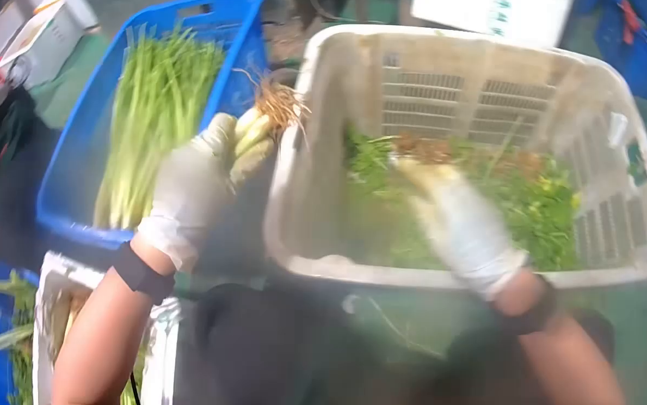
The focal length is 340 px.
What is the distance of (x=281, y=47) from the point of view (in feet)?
3.676

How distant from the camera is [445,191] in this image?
0.291 metres

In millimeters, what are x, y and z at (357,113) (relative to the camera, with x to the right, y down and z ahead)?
(80, -214, 784)

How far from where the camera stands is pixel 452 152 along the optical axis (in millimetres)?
860

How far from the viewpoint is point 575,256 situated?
0.632m

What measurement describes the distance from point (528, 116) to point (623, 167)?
29.5 cm

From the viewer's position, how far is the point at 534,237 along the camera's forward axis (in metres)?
0.656

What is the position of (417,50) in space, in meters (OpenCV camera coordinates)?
(0.183, -0.308, 0.608)

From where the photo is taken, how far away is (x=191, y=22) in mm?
717

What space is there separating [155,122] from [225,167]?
0.460 meters

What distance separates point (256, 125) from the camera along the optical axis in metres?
0.281

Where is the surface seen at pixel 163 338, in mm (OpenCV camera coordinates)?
(-246, 201, 430)

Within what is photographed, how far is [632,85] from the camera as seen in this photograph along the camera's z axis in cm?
70.0

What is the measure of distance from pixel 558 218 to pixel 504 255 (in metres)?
0.553

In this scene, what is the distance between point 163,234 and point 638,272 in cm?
61.3

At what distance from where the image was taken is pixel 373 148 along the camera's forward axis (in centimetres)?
86.5
